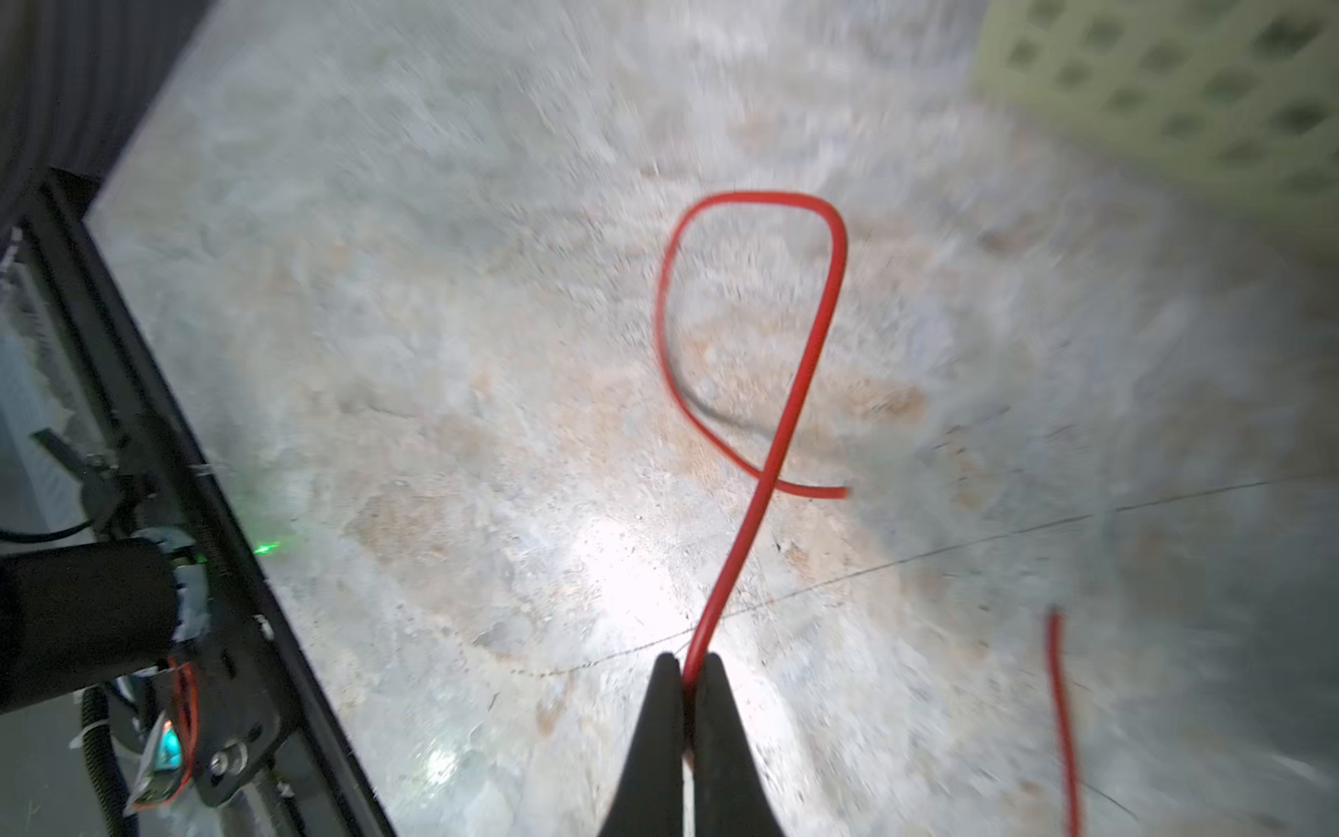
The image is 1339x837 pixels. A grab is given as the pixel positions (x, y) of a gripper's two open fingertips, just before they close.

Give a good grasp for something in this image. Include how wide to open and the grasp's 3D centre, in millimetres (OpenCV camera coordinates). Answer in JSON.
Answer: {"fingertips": [[739, 448], [813, 477]], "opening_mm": 28, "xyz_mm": [34, 16, 171]}

